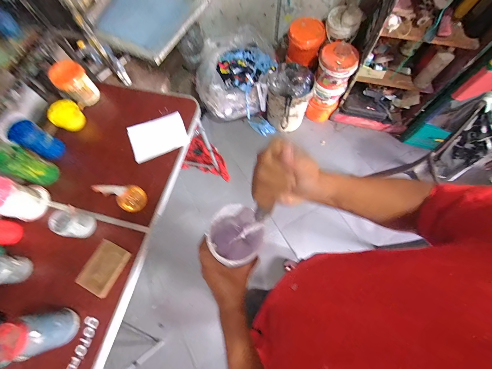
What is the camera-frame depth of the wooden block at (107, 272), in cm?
72.5
